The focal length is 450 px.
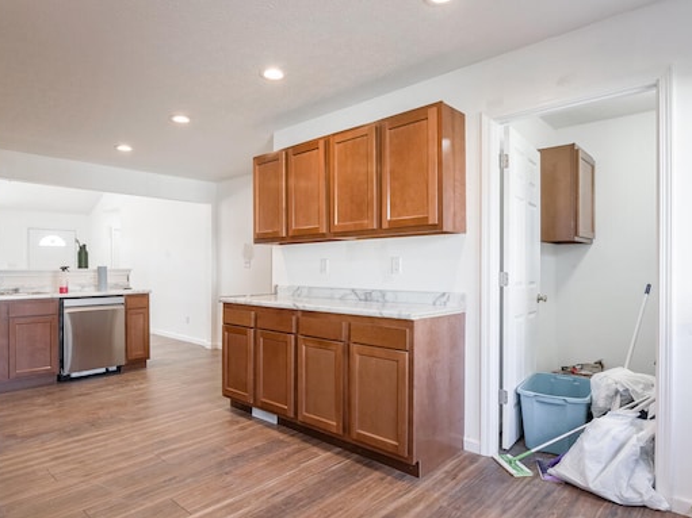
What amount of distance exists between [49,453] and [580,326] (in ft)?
13.8

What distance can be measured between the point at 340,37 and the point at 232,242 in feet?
13.8

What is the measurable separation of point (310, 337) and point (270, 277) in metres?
2.87

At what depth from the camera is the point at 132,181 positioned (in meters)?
5.61

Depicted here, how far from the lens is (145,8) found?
218cm

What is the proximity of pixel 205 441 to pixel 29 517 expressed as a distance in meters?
1.09

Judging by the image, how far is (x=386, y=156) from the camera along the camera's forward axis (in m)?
2.86

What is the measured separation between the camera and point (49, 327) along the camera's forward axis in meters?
4.35

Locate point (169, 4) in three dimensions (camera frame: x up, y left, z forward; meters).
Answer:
(1.20, 0.84, 2.15)

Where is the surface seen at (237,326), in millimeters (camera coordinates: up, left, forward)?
(-540, 861, 3479)

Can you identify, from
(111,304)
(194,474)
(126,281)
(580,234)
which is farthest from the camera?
(126,281)

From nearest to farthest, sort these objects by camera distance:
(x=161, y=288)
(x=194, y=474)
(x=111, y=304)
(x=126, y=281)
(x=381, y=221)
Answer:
(x=194, y=474), (x=381, y=221), (x=111, y=304), (x=126, y=281), (x=161, y=288)

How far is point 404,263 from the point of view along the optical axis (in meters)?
3.15

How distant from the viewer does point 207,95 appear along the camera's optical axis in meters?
3.28

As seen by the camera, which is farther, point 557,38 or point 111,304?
point 111,304

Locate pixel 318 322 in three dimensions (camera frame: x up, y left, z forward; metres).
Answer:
(-0.42, 0.18, 2.87)

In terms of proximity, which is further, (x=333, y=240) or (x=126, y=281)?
(x=126, y=281)

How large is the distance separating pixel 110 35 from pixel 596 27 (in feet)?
8.39

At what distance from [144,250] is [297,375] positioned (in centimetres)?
626

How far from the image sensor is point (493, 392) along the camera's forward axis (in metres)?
2.75

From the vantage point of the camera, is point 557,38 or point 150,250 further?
point 150,250

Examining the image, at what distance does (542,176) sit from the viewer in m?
3.69

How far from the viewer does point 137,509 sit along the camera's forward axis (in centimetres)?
207
